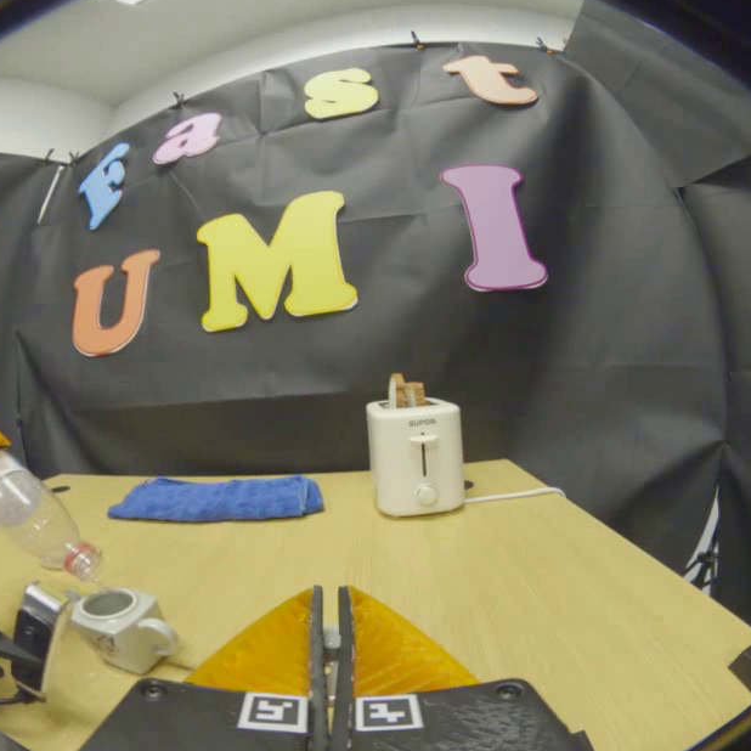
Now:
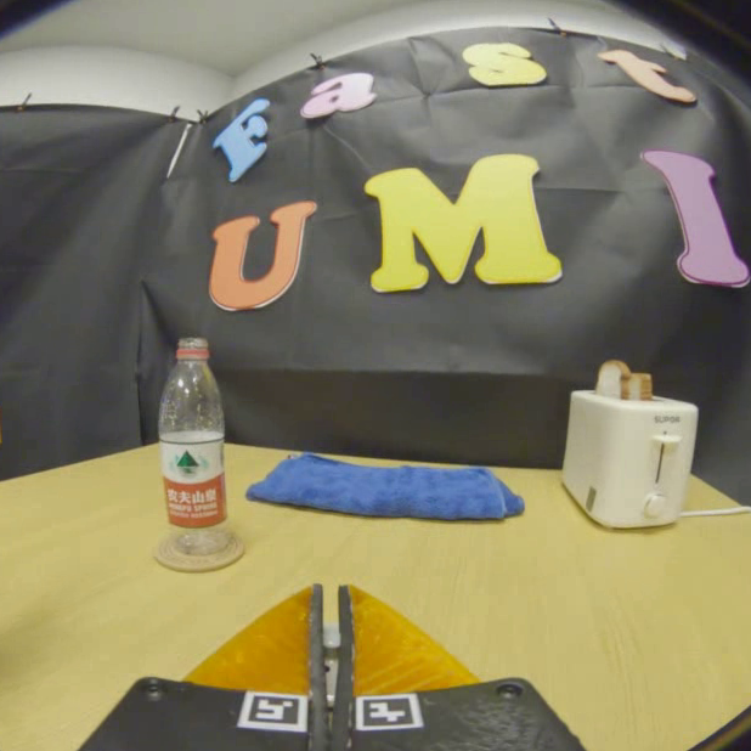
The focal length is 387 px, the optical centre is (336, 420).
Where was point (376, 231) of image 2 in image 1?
[205, 276]
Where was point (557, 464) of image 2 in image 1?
[367, 466]
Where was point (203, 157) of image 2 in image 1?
[70, 202]
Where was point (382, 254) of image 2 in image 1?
[210, 297]
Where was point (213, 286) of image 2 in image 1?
[75, 334]
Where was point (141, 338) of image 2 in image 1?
[19, 385]
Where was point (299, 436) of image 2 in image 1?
[158, 463]
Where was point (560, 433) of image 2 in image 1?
[365, 439]
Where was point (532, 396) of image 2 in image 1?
[345, 410]
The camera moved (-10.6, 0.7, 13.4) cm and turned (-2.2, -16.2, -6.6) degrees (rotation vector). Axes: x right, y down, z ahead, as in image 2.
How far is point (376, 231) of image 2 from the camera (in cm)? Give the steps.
In image 1: (205, 276)
Lens distortion: too large to triangulate
Depth ≈ 70.4 cm
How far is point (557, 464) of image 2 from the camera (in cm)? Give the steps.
In image 1: (367, 466)
Lens distortion: too large to triangulate
Depth ≈ 58.5 cm
